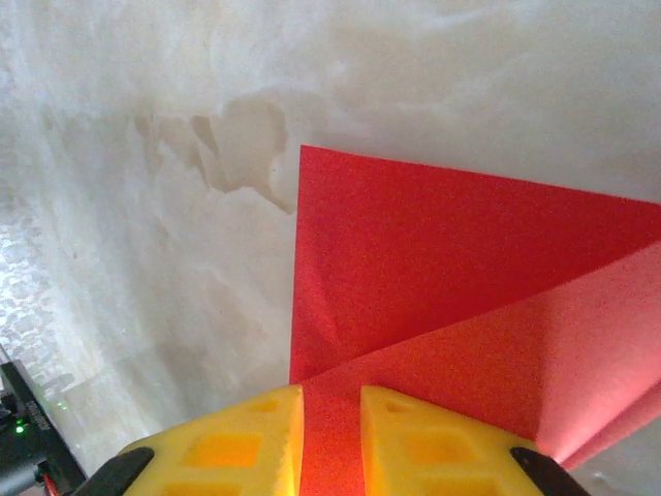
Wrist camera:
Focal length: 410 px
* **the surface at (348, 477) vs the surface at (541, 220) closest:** The surface at (541, 220).
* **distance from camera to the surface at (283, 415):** 7.5 centimetres.
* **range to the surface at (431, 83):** 7.2 centimetres.
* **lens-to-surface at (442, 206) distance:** 7.2 centimetres.
